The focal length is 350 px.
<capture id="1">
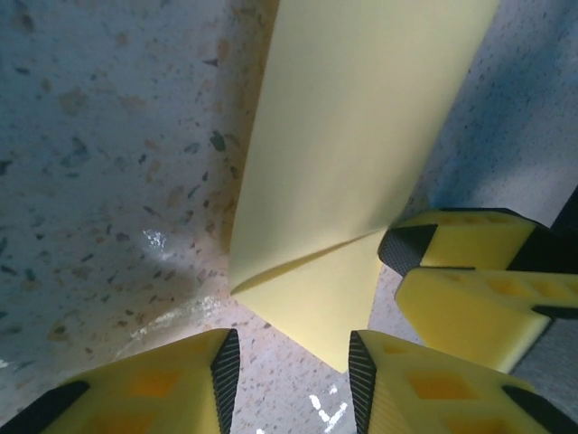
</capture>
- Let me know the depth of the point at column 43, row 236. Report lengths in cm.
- 6 cm.
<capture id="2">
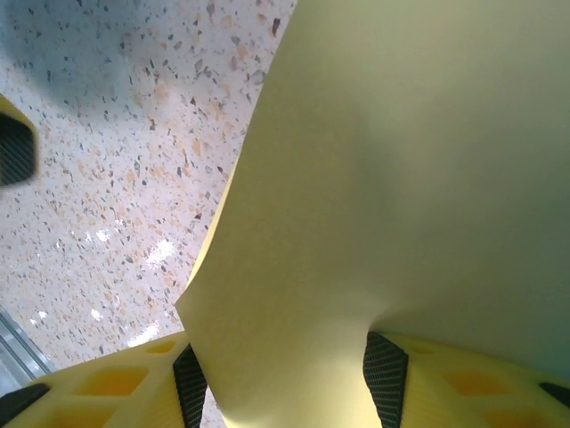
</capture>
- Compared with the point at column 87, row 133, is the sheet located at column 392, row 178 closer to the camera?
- Yes.
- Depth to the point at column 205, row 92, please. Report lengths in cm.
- 10 cm.
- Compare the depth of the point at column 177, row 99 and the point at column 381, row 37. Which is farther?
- The point at column 177, row 99.
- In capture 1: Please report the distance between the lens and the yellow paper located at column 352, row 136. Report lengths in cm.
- 10 cm.
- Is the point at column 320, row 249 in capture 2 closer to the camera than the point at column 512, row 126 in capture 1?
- Yes.
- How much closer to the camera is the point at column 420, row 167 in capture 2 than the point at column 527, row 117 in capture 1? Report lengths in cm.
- 13 cm.
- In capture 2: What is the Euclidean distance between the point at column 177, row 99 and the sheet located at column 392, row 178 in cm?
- 7 cm.
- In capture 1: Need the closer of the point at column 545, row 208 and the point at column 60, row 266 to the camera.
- The point at column 60, row 266.
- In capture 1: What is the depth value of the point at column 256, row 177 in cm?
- 9 cm.
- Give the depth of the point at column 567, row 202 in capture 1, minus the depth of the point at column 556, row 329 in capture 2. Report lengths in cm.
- 44 cm.
